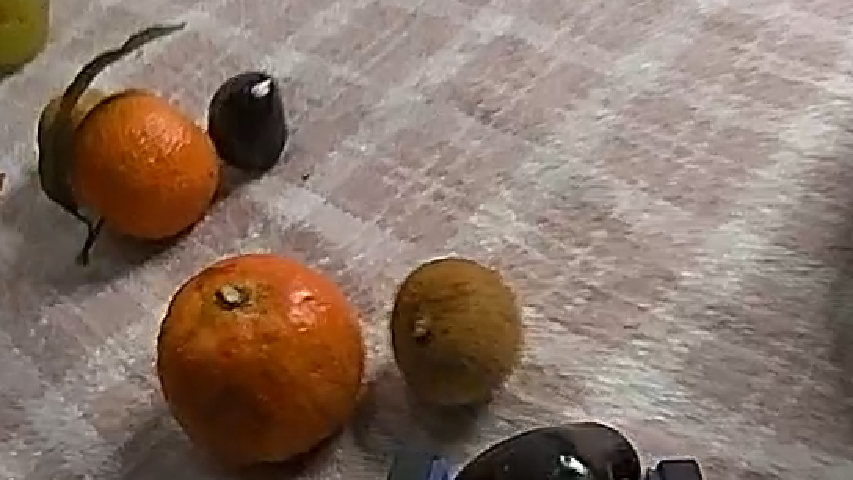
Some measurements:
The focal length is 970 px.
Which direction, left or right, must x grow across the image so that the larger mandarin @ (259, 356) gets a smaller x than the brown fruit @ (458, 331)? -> right
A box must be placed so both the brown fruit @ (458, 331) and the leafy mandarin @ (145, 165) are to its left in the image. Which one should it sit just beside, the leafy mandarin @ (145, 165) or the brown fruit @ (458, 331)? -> the brown fruit
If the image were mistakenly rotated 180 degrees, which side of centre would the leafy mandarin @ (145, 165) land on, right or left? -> right
